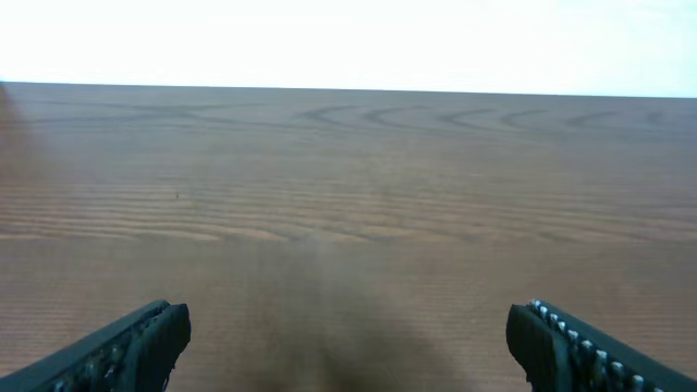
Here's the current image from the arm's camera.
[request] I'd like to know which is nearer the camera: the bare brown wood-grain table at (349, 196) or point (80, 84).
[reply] The bare brown wood-grain table at (349, 196)
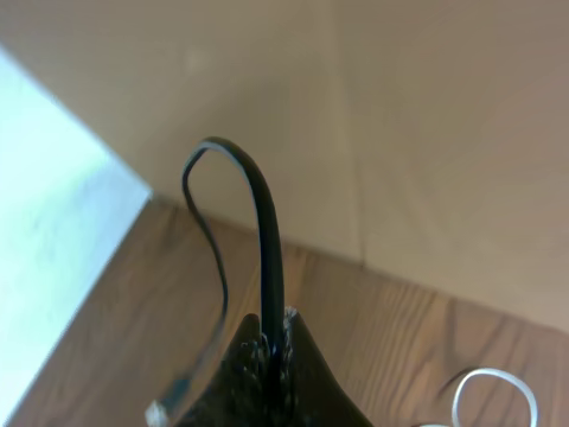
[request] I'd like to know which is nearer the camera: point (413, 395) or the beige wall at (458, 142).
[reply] The beige wall at (458, 142)
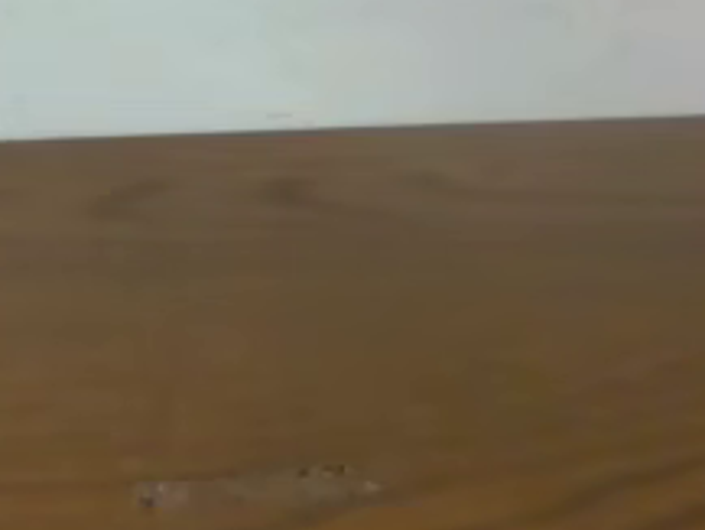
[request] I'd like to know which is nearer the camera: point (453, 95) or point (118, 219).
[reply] Point (118, 219)
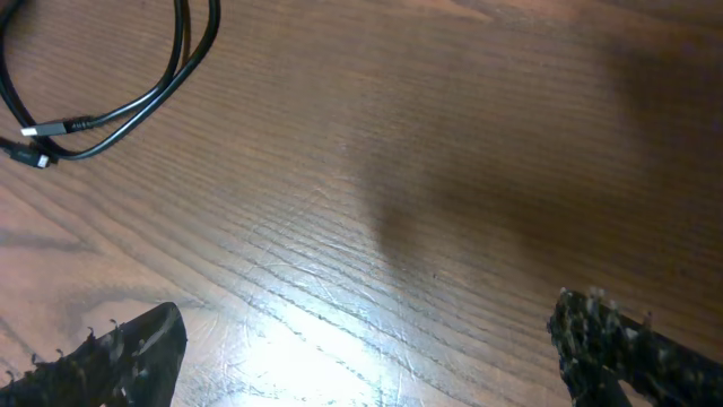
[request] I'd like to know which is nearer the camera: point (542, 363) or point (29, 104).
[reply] Point (542, 363)
